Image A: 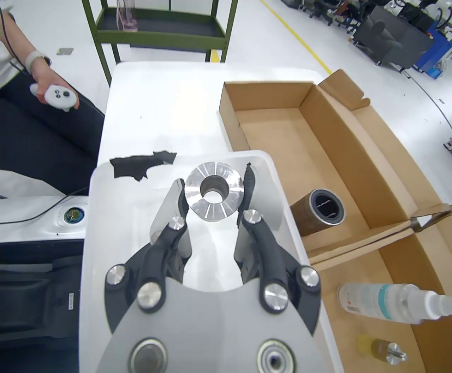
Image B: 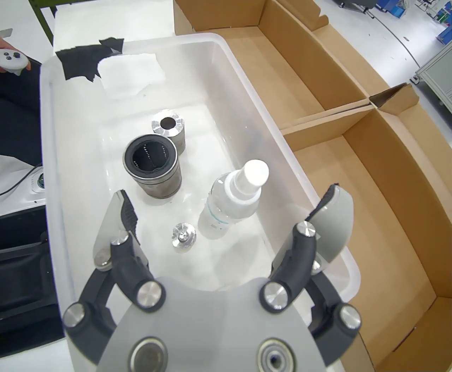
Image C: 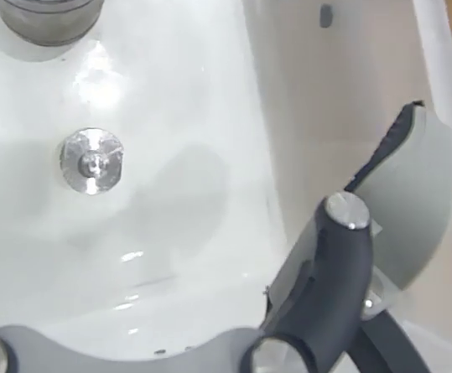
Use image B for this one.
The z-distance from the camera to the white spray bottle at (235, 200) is 10.9 centimetres.
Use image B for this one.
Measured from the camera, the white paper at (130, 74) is 19.6 centimetres away.
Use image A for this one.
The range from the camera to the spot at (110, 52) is 132.3 centimetres.
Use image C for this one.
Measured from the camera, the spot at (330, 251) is 8.8 centimetres away.
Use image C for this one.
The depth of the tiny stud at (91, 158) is 18.6 centimetres.
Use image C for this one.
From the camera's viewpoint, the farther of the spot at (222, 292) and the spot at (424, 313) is the spot at (222, 292).
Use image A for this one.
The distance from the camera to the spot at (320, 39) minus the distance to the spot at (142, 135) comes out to 193.0 centimetres.
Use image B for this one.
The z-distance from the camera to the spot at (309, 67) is 31.0 centimetres.
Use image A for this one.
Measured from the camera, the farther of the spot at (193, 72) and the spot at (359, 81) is the spot at (359, 81).
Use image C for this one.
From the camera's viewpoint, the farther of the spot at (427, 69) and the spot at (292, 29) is the spot at (292, 29).
